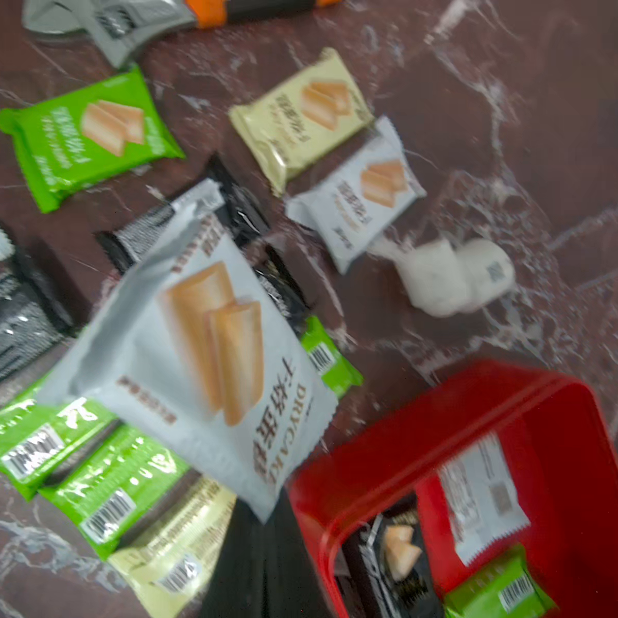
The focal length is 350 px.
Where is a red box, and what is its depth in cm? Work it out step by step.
Location: (582, 539)
Edge pixels: (478, 362), (478, 568)
Span in pixels = 568 − 362 = 206 px
True span ≈ 14.2 cm
Depth = focal length × true span / span in pixels = 350 × 14.2 / 206 = 24.1 cm
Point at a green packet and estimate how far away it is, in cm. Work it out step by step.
Location: (94, 132)
Edge pixels: (19, 163), (155, 108)
Span in pixels = √((155 − 19)² + (163 − 108)²) = 147 px
True span ≈ 7.6 cm
Depth = focal length × true span / span in pixels = 350 × 7.6 / 147 = 18.1 cm
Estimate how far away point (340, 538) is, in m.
0.170
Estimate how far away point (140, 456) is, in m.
0.194
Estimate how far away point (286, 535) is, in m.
0.073
